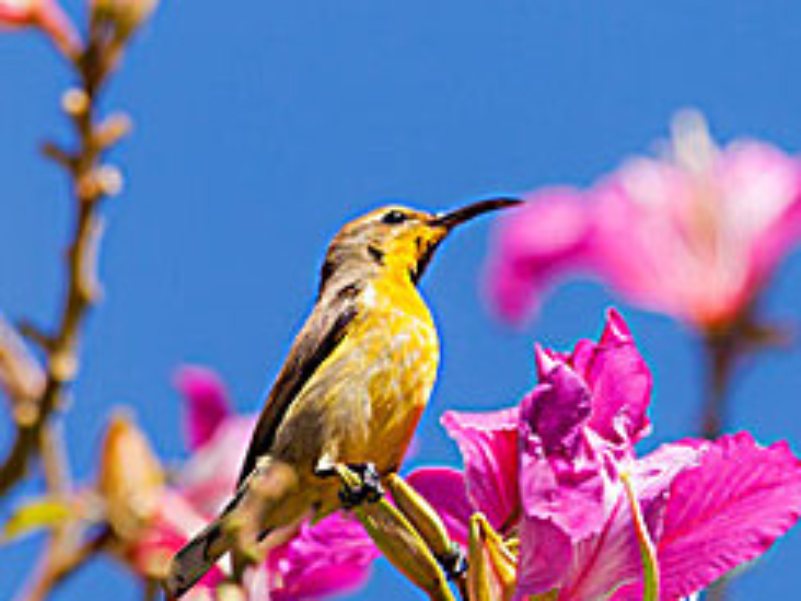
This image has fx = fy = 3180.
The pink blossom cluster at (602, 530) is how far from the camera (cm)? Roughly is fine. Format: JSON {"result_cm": 60}
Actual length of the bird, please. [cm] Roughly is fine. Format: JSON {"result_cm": 11}
